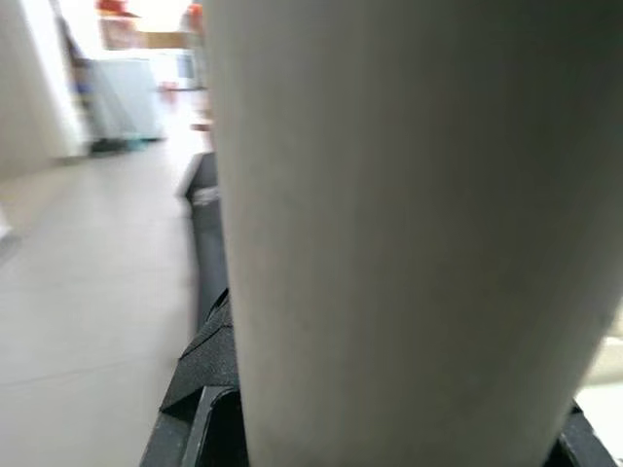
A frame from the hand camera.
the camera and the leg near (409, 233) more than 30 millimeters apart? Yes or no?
Yes

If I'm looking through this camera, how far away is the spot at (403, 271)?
48 millimeters

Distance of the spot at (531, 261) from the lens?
47 millimeters

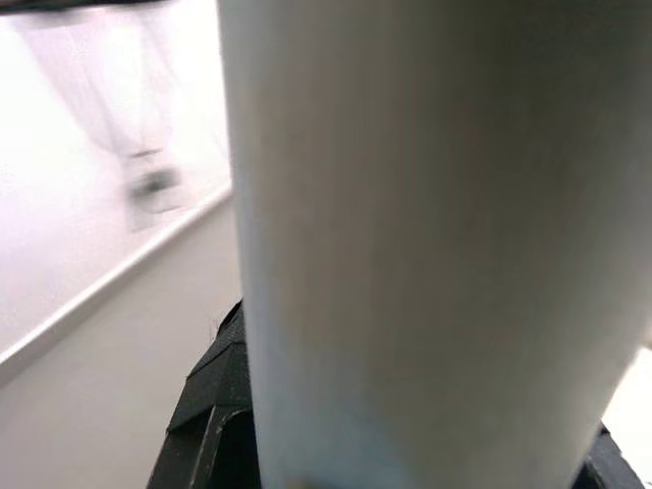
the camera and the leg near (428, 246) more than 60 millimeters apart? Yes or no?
No

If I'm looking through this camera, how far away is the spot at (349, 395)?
57 millimeters

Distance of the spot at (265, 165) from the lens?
49 millimeters

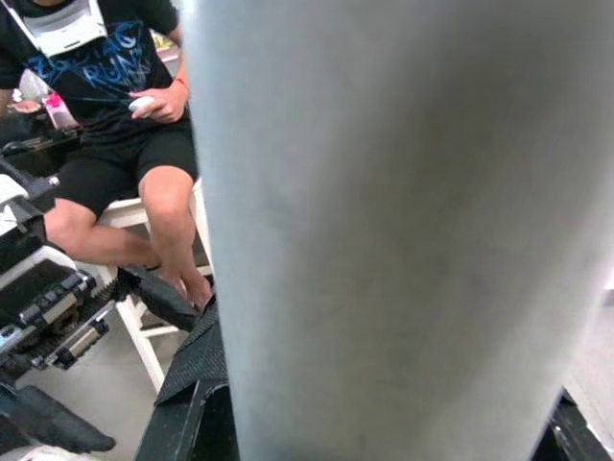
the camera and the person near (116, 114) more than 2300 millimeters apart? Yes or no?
No

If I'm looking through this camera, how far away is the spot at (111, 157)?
1035 millimeters

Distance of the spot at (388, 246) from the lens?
47 millimeters

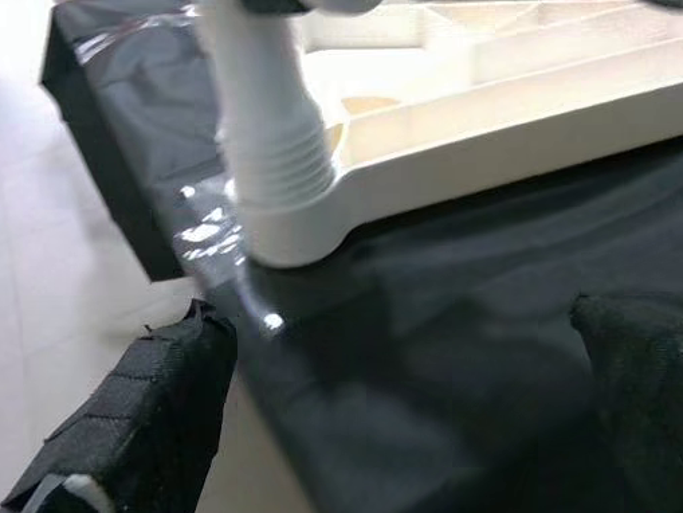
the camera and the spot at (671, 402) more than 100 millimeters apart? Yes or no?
No

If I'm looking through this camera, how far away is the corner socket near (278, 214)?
248 millimeters

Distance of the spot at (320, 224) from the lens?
253 millimeters

